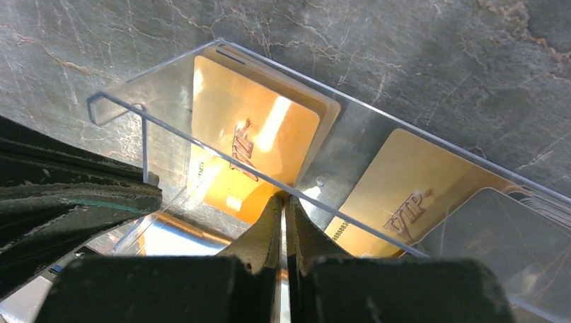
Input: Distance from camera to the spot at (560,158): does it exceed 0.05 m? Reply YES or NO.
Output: YES
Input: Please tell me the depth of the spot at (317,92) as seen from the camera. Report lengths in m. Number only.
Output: 0.125
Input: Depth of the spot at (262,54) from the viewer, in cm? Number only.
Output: 12.5
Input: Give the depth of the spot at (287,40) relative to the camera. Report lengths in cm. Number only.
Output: 11.8
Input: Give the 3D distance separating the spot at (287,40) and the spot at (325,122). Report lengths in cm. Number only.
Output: 3.6
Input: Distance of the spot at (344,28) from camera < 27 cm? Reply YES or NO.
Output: YES
